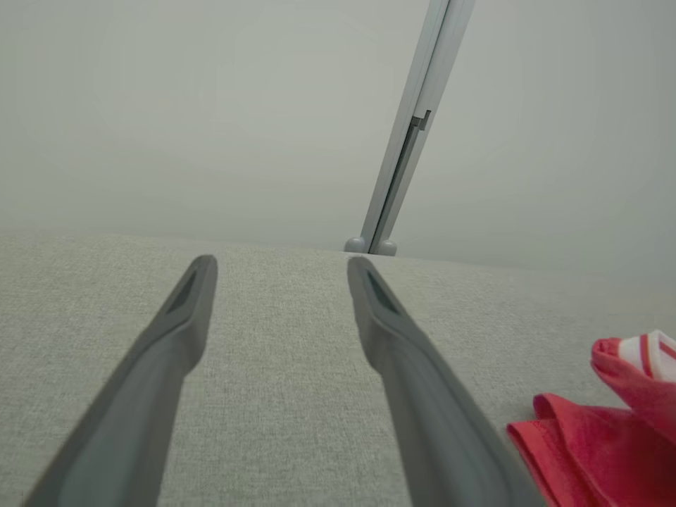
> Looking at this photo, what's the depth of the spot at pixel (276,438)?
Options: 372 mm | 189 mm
189 mm
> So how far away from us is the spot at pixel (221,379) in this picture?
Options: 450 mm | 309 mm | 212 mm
212 mm
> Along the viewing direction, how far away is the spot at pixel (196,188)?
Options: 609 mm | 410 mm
609 mm
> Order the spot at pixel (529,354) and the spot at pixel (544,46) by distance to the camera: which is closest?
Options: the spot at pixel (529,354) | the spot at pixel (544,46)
the spot at pixel (529,354)
